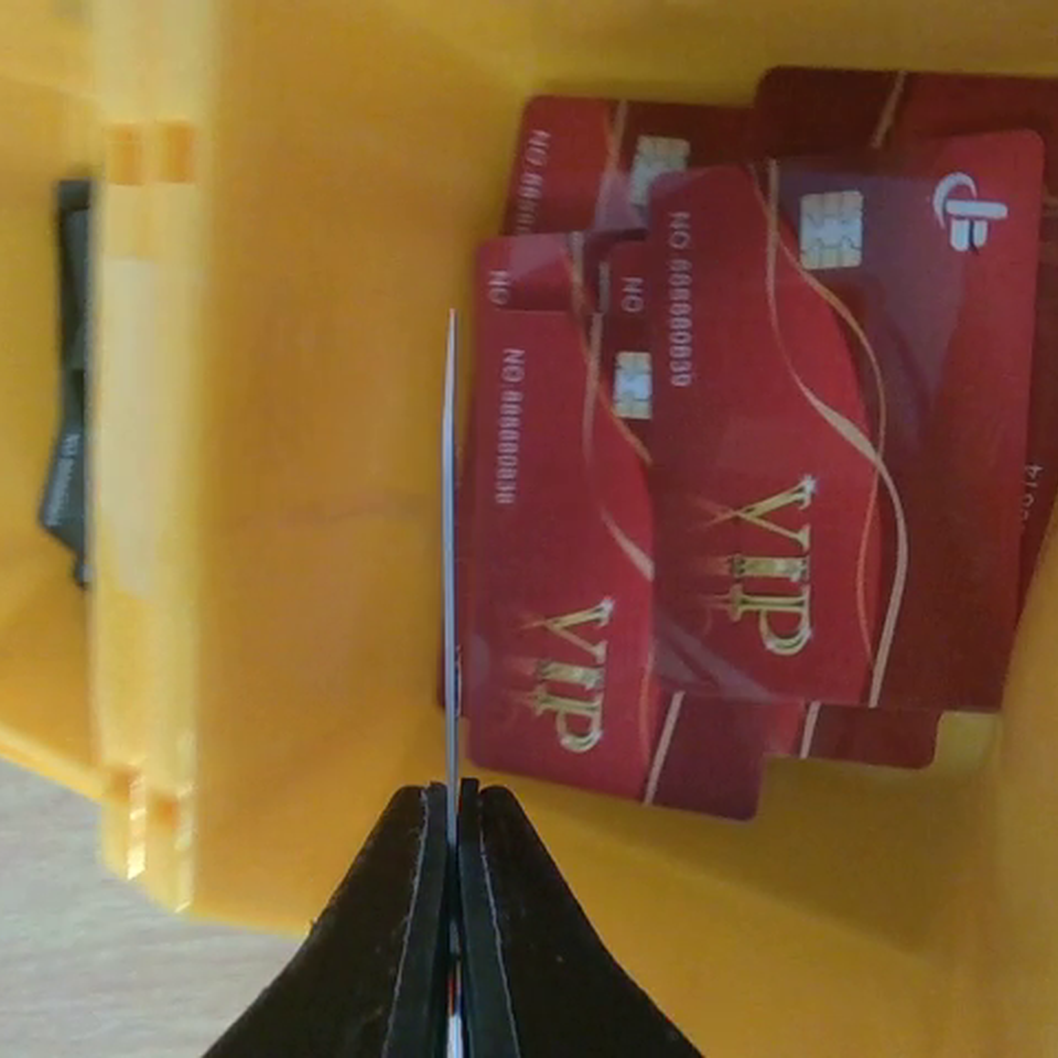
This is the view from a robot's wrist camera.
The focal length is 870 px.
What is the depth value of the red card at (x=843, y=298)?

129 millimetres

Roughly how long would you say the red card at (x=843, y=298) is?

84 millimetres

